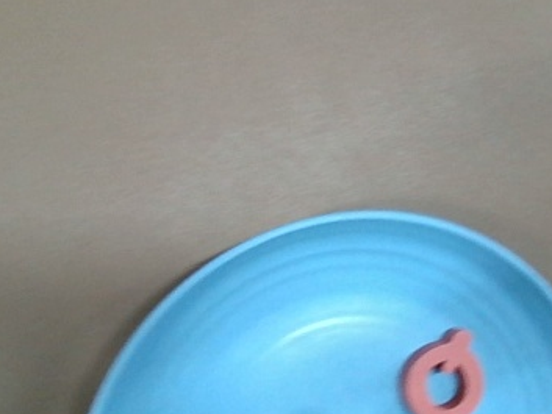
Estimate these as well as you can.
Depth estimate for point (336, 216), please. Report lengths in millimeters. Somewhere near 205 mm.
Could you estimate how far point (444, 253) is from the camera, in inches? Somewhere near 8.8 in.
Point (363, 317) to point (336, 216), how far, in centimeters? Just about 4.7 cm.
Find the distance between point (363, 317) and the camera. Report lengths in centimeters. Roughly 22.8 cm.
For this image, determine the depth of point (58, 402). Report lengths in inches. Approximately 8.5 in.
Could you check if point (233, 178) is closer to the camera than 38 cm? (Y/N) Y.
